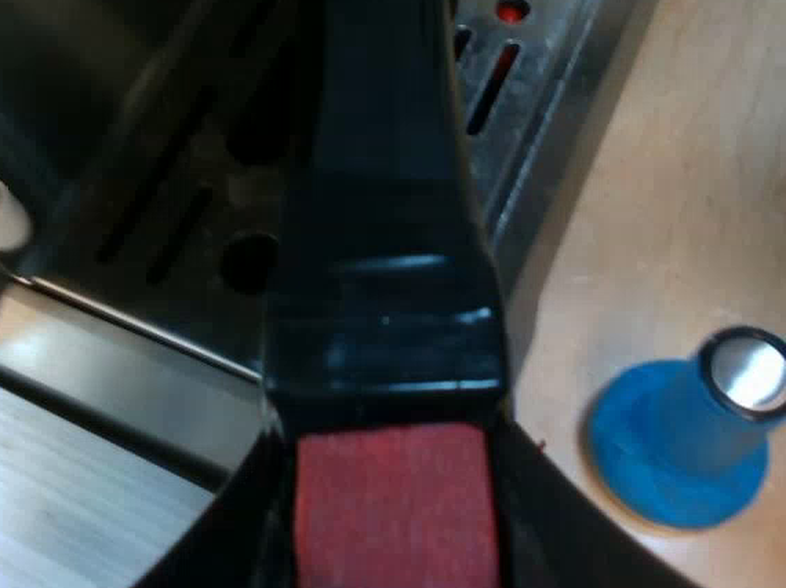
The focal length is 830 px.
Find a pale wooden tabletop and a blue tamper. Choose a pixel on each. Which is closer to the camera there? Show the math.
Pale wooden tabletop: at (676, 212), depth ~ 29.3 cm
Blue tamper: at (683, 439), depth ~ 21.9 cm
Depths: 21.9 < 29.3
Closer to the camera: blue tamper
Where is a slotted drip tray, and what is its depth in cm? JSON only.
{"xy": [538, 61], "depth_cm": 25.3}
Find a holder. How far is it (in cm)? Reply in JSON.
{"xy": [379, 212], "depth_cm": 9.4}
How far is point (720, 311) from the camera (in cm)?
27.7
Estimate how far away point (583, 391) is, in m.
0.267
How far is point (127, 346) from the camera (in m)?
0.223
